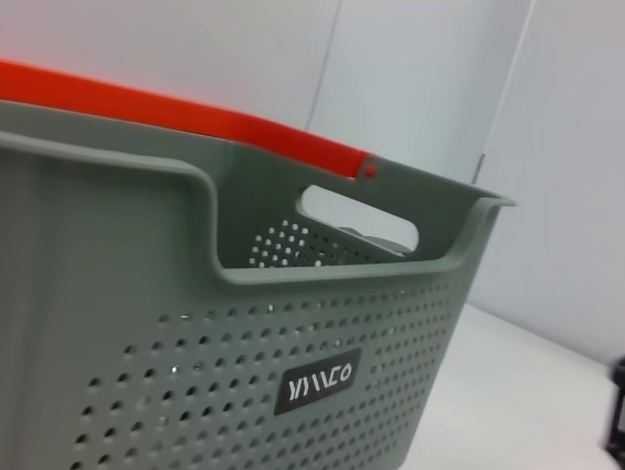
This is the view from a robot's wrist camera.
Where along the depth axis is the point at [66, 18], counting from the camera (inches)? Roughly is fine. 17 inches
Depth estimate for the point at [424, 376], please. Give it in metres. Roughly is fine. 0.41 metres
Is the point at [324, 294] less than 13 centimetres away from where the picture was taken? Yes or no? no
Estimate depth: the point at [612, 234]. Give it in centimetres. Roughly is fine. 85 centimetres
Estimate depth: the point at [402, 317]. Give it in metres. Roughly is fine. 0.35 metres
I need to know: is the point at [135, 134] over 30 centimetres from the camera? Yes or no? yes
